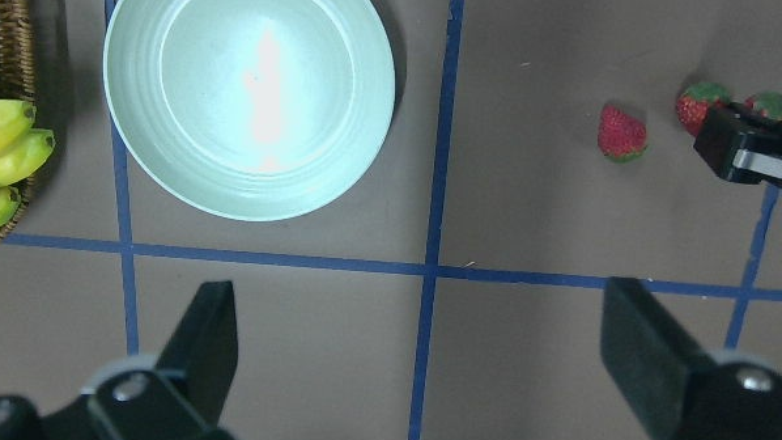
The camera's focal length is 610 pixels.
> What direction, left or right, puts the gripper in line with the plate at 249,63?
left
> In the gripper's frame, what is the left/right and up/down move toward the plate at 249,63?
left: 10.4 cm, up: 3.8 cm
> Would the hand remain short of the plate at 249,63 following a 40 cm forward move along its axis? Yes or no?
no
